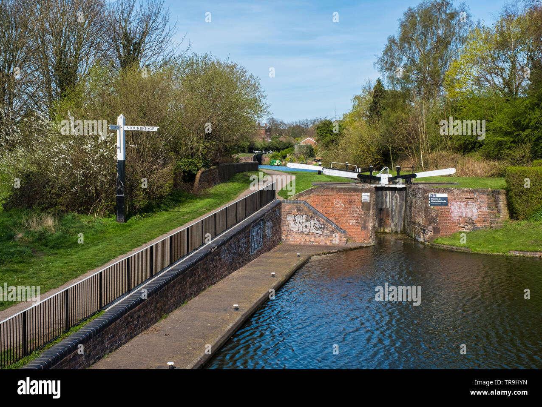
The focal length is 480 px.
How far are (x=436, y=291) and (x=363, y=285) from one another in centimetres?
256

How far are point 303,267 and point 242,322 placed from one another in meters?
7.76

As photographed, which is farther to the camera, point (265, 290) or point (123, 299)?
point (265, 290)

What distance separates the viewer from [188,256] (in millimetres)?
14625

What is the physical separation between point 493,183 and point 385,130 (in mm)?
17383

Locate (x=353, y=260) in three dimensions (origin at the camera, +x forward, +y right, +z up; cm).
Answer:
(2183, 377, -259)

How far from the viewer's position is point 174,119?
2706 centimetres

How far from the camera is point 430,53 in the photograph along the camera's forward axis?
41645 mm

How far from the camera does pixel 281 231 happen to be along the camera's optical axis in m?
24.8

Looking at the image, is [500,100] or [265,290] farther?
[500,100]

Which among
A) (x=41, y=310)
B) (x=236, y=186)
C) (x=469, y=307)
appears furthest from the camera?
(x=236, y=186)

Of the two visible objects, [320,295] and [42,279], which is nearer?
[42,279]

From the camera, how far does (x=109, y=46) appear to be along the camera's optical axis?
31267mm

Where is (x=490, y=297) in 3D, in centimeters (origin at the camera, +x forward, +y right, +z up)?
(1604, 738, -316)

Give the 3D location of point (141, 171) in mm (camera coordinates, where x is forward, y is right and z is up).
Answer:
(21972, -5954, 1474)

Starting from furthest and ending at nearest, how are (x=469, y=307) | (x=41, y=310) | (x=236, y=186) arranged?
(x=236, y=186), (x=469, y=307), (x=41, y=310)

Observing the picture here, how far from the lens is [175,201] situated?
2495 cm

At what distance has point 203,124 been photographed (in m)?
30.8

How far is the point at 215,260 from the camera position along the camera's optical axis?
15.8 m

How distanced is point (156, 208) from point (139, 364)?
13.6 meters

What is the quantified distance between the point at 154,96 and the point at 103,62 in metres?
9.29

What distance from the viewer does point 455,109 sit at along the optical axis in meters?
39.2

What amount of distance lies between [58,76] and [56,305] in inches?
964
